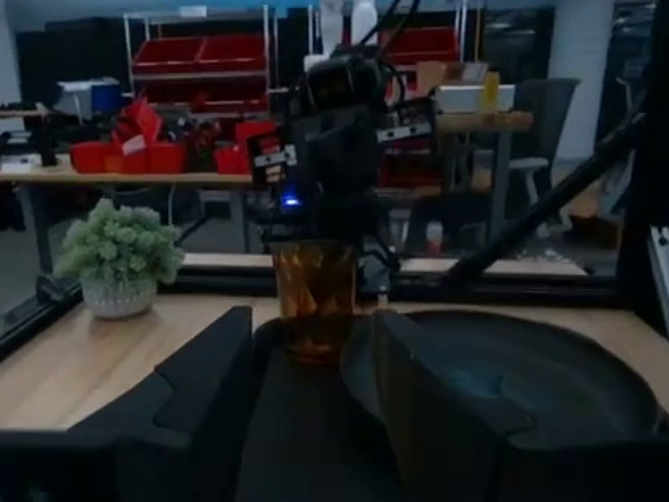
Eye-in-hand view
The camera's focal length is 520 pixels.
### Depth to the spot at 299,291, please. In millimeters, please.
536 millimeters.

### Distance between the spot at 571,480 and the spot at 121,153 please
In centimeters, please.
Just about 230.6 centimeters.

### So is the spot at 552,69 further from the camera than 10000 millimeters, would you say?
no

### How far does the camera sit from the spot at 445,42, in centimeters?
It's 353.4 centimeters away.

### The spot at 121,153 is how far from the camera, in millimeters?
About 2112 millimeters.

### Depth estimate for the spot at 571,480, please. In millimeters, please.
The spot at 571,480 sits about 52 millimeters away.

